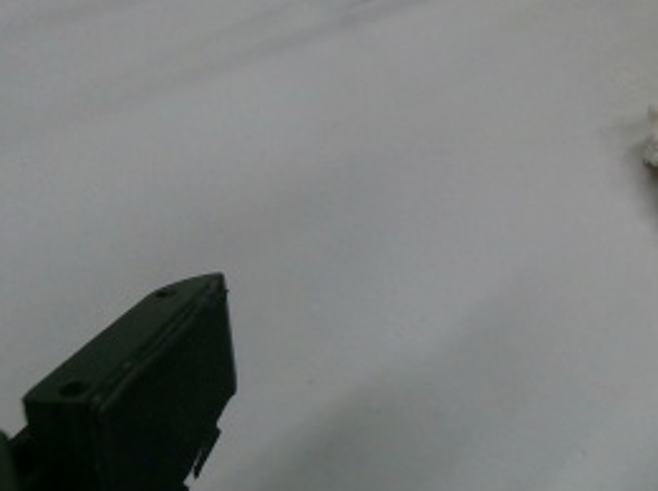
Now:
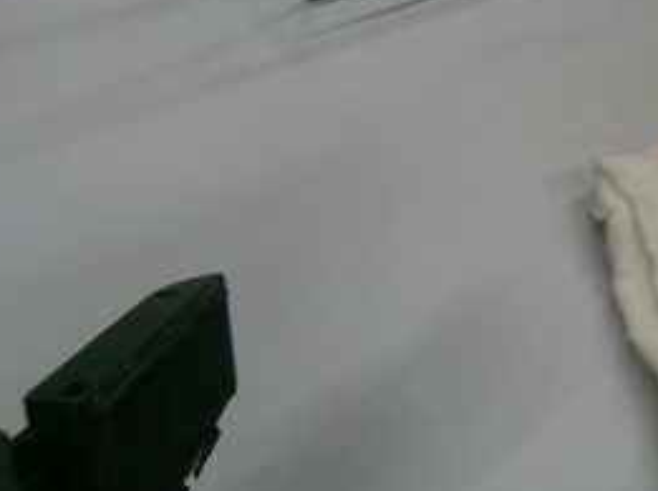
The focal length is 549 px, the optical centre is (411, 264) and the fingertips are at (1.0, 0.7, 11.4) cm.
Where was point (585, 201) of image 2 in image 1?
[641, 148]
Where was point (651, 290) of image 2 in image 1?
out of view
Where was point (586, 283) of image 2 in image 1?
[647, 223]
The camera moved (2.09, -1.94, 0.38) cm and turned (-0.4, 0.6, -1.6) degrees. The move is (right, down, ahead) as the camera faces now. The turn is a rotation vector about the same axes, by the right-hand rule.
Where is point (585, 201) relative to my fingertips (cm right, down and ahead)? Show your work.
In image 1: (641, 148)
Lens distortion: small
Corrected for the turn = (641, 148) rotated by (0.4, -0.6, 1.6) degrees = (638, 151)
Disparity in x = 638 - 585 = 53 px
Pixels from centre = 638 - 411 = 227 px
Depth = (focal length * move right - pixels from centre * move ahead) / disparity = (549 * 2.09 - 227 * 0.38) / 53 = (1147.41 - 86.26) / 53 = 1061.15 / 53 = 20.0 cm
Right of the camera = (x - centre x) * depth / focal length = (585 - 411) * 20.0 / 549 = 6.3 cm
Down from the camera = (y - centre y) * depth / focal length = (201 - 264) * 20.0 / 549 = -2.3 cm
From the fingertips = (right, down, depth) - fingertips = (6.3, -2.3, 20.0) - (1.0, 0.7, 11.4) = (5.3, -3.0, 8.6) cm
Would closing now pinch that exact spot? no
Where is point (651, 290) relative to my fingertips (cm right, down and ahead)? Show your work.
In image 1: out of view, so can't triangulate
Depth: about 17.6 cm
Right of the camera = (x - centre x) * depth / focal length = (651 - 411) * 17.6 / 549 = 7.7 cm
Down from the camera = (y - centre y) * depth / focal length = (290 - 264) * 17.6 / 549 = 0.8 cm
From the fingertips = (right, down, depth) - fingertips = (7.7, 0.8, 17.6) - (1.0, 0.7, 11.4) = (6.7, 0.1, 6.2) cm
Would closing now pinch that exact spot? no
